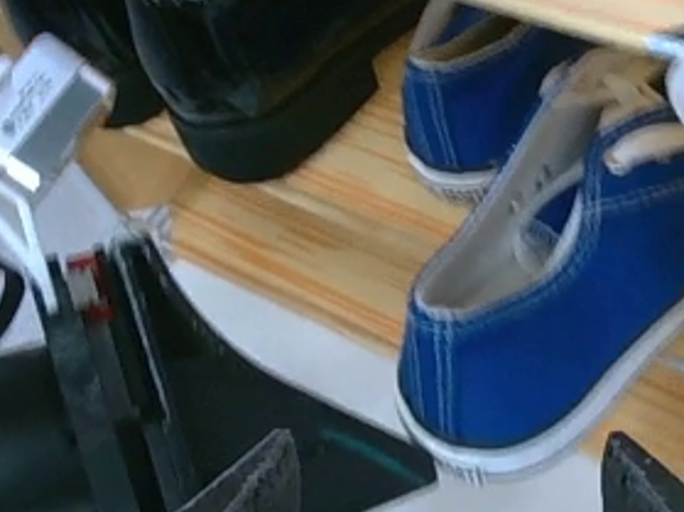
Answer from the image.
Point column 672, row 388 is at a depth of 481 millimetres.
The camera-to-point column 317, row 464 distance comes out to 294 millimetres.
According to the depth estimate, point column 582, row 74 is 355 millimetres from the camera.
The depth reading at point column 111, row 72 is 478 millimetres.
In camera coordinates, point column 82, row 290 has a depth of 272 millimetres.
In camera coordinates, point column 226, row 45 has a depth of 411 millimetres.
